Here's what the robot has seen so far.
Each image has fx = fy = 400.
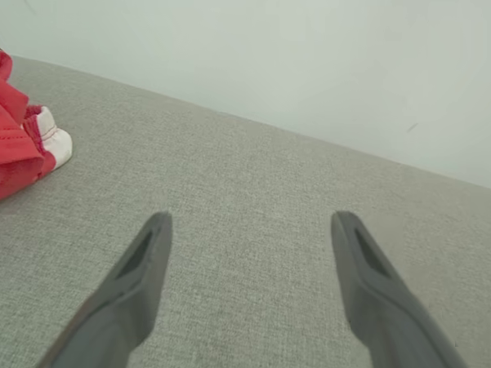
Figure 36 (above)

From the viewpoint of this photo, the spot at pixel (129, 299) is 7.8 centimetres away.
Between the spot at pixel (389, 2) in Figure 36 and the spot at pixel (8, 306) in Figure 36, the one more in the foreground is the spot at pixel (8, 306) in Figure 36.
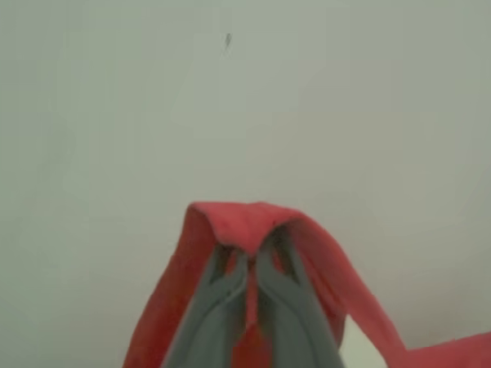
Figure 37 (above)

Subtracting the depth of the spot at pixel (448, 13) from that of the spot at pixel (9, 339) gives -4.6 centimetres.
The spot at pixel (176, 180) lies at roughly 29.0 centimetres from the camera.
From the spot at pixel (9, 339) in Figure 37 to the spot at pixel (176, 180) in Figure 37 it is 16.8 centimetres.
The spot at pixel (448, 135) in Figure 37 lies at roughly 35.9 centimetres from the camera.
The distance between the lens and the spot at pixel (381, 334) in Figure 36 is 7.6 centimetres.
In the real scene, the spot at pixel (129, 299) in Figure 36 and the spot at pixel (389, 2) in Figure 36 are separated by 56.0 centimetres, point to point.
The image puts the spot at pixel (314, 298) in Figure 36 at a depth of 23.5 centimetres.
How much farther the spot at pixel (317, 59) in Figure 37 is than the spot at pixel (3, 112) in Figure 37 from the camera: 5.2 centimetres.
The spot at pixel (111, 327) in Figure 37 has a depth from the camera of 29.7 centimetres.
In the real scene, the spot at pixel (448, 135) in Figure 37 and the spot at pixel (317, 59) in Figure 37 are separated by 14.9 centimetres, point to point.
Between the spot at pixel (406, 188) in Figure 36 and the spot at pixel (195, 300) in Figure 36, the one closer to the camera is the spot at pixel (195, 300) in Figure 36.
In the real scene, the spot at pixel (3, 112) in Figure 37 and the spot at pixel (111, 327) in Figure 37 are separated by 17.0 centimetres, point to point.
